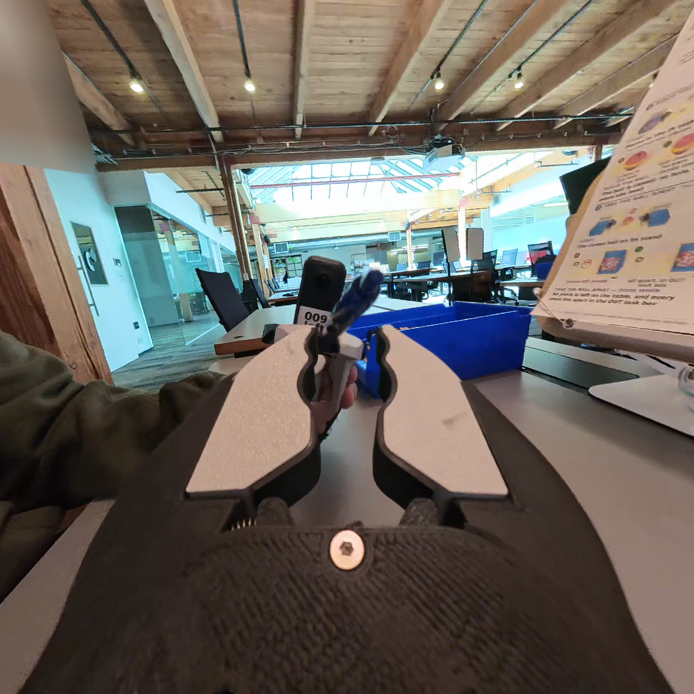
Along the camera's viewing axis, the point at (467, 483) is 2.5in out.
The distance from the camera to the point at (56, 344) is 26.9in.
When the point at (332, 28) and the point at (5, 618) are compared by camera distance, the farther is the point at (332, 28).
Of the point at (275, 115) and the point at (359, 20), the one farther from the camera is the point at (275, 115).
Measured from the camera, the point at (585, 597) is 1.9in away.
